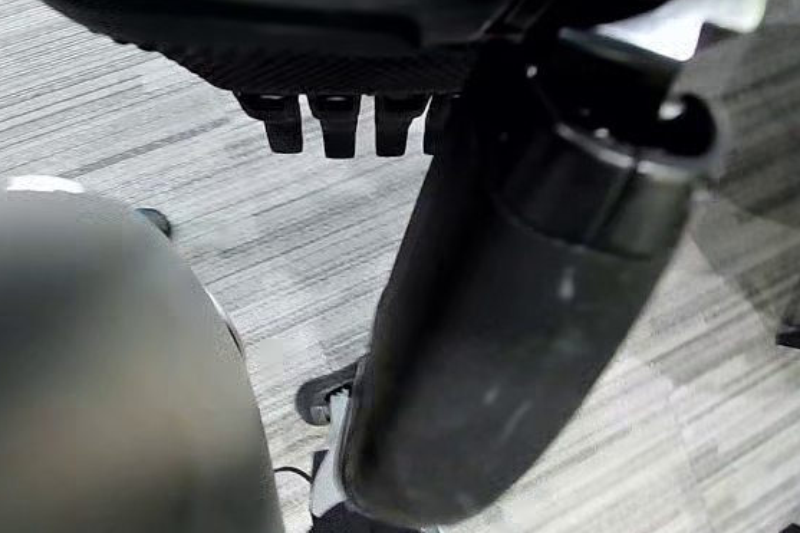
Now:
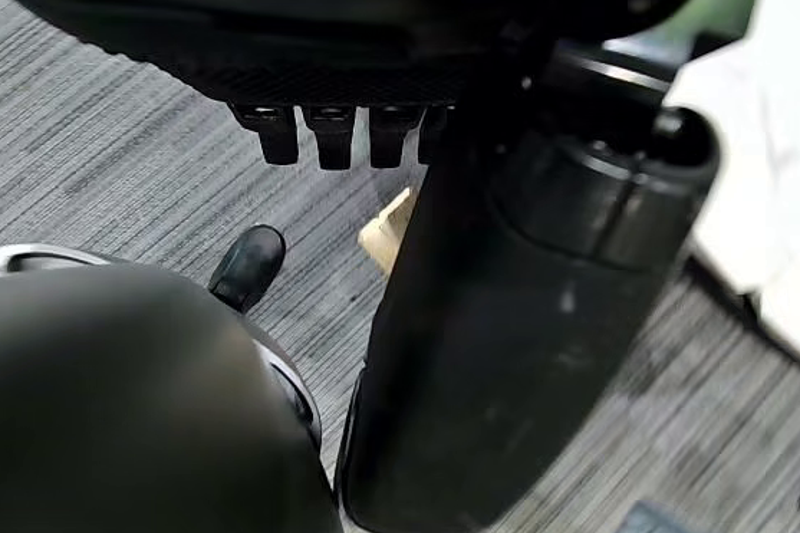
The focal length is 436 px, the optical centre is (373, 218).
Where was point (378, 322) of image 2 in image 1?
on the gripper
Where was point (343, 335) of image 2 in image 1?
hidden
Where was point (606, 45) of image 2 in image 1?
moved
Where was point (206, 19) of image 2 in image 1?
on the gripper
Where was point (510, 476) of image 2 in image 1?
on the gripper
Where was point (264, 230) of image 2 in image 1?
hidden
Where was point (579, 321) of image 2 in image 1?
on the gripper
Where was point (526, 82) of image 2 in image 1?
on the gripper
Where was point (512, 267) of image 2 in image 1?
on the gripper
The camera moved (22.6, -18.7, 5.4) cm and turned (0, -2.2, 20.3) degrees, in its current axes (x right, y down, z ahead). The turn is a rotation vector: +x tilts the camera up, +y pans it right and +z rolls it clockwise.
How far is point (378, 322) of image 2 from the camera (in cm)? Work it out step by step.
Same point in image 1: it moves with the camera, so can't triangulate
Estimated depth ~ 7.6 cm
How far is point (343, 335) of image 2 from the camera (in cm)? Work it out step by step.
Same point in image 1: hidden, so can't triangulate
Estimated depth ~ 60.3 cm
